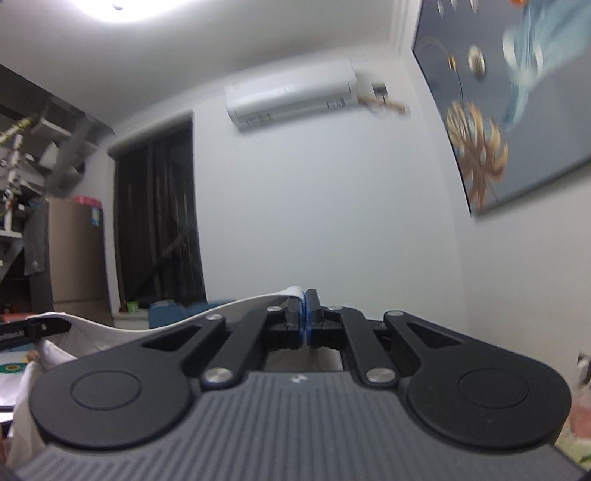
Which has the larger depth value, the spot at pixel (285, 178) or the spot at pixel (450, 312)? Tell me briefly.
Looks like the spot at pixel (285, 178).
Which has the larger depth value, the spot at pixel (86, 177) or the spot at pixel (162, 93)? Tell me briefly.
Looks like the spot at pixel (86, 177).
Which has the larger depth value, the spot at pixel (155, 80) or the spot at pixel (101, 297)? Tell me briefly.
Looks like the spot at pixel (101, 297).
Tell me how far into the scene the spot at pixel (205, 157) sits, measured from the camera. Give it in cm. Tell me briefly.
180 cm.
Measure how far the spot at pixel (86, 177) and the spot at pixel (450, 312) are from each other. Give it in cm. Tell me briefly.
315 cm
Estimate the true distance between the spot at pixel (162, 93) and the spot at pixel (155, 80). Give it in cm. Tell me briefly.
17 cm or so.
